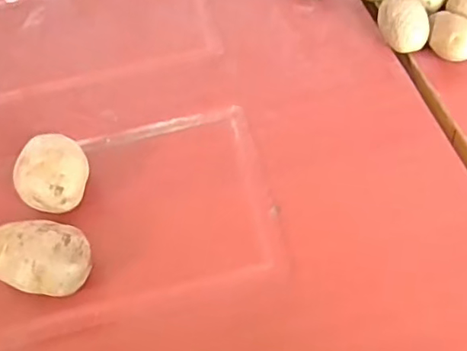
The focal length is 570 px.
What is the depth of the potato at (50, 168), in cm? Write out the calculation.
Edges: (51, 133), (51, 214)
Real span ≈ 7.1 cm
Apparent span = 214 - 133 = 81 px
Distance = focal length * real span / apparent span = 570 * 7.1 / 81 = 50.0 cm
